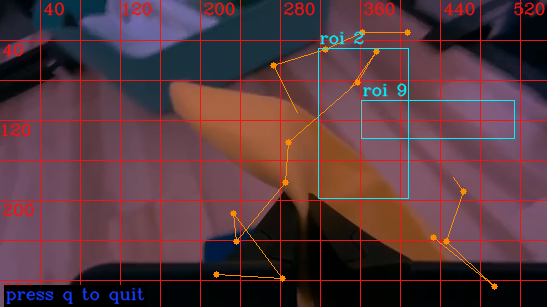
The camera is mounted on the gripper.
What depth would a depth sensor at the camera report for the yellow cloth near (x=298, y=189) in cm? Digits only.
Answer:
8.5
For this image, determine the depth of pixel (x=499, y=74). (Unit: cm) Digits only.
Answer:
23.7
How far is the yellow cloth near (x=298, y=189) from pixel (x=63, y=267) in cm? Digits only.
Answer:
25.3
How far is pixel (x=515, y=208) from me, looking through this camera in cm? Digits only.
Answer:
18.0
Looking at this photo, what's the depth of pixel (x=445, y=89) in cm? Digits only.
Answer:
24.2
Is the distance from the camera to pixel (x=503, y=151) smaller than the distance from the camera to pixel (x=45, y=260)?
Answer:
yes
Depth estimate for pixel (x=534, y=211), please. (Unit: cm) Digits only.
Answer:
17.7
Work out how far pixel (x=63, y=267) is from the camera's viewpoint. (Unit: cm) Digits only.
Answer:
23.3
